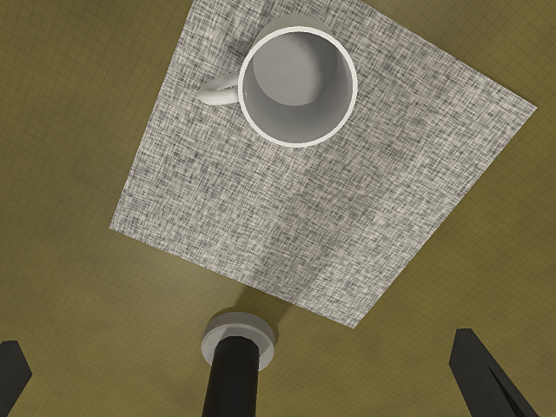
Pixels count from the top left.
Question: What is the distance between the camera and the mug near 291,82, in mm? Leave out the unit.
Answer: 371

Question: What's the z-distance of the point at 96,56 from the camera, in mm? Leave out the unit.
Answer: 370

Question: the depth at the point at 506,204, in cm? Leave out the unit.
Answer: 43

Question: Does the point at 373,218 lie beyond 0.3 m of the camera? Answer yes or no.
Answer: yes

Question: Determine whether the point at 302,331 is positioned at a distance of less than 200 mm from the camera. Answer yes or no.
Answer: no

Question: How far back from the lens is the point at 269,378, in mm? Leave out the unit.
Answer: 569

